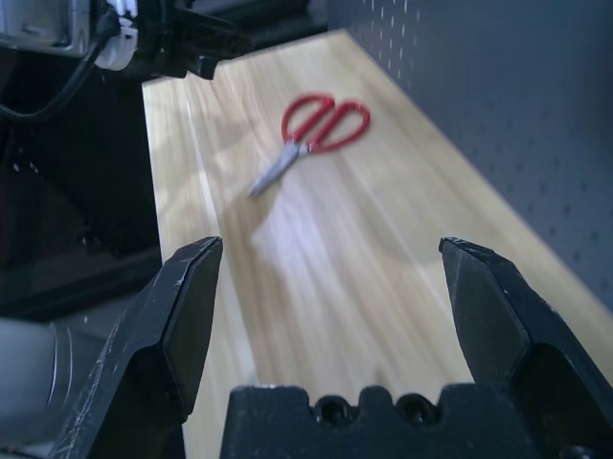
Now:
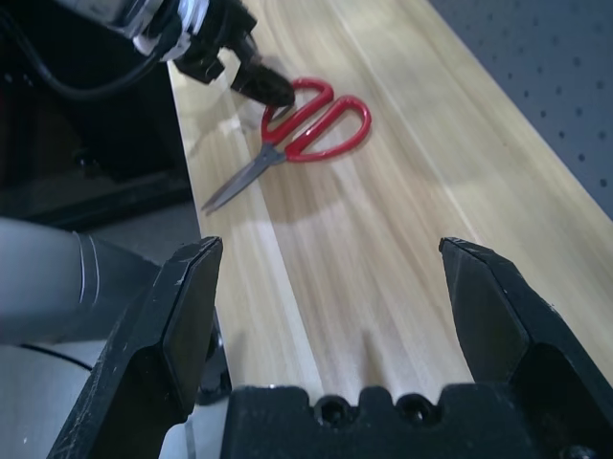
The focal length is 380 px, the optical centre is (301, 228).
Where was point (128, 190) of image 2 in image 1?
[128, 266]
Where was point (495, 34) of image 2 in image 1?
[457, 114]
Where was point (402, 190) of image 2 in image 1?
[375, 270]
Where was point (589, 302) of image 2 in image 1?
hidden
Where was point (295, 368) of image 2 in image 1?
out of view
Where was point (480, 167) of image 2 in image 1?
hidden
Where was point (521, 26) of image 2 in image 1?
[478, 107]
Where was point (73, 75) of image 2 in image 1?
[76, 161]
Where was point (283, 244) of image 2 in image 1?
[253, 333]
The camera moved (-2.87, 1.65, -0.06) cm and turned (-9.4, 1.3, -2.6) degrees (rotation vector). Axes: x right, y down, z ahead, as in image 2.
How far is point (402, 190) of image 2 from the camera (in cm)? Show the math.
Same point in image 1: (375, 270)
Lens distortion: small
Corrected for the turn = (375, 270) rotated by (9.4, -1.3, 2.6) degrees = (365, 211)
Disparity in x = 365 - 402 = -37 px
Pixels from centre = 365 - 301 = 64 px
Depth = (focal length × move right - pixels from centre × move ahead) / disparity = (380 × (-2.87) - 64 × (-0.06)) / (-37) = (-1090.6 - (-3.84)) / (-37) = -1086.76 / (-37) = 29.4 cm
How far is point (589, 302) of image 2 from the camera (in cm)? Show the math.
Same point in image 1: hidden, so can't triangulate
Depth ≈ 24.0 cm
